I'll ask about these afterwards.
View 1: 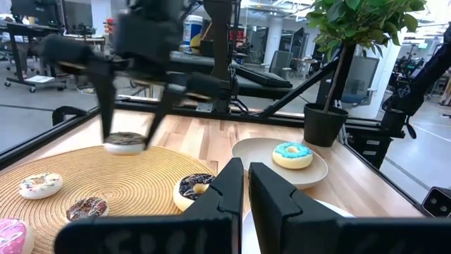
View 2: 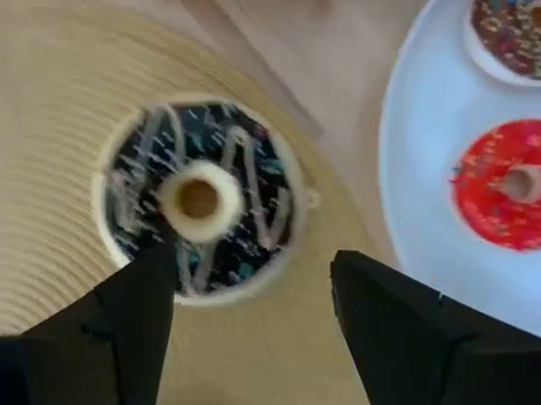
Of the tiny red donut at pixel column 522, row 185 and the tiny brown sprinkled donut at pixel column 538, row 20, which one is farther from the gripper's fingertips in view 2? The tiny brown sprinkled donut.
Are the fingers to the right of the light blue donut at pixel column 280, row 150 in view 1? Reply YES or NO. NO.
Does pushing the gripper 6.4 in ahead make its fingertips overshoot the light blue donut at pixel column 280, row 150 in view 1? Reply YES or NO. NO.
